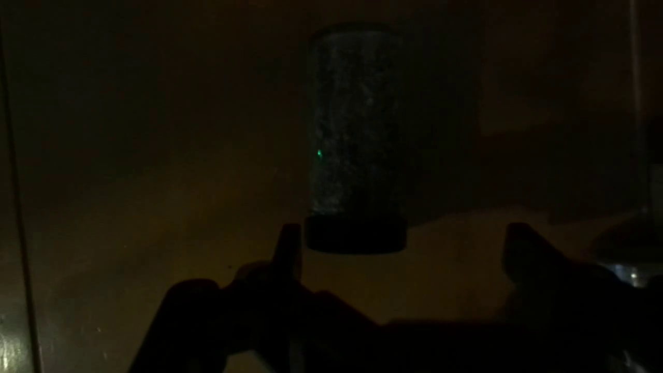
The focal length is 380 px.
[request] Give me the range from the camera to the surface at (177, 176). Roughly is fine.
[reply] roughly 7 in
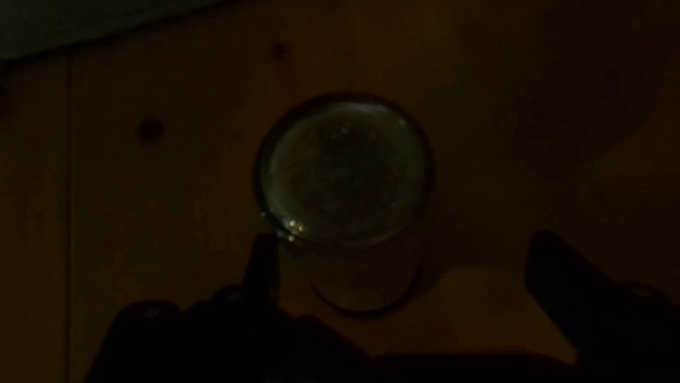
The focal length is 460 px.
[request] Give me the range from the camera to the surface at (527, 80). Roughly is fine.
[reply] roughly 8 in
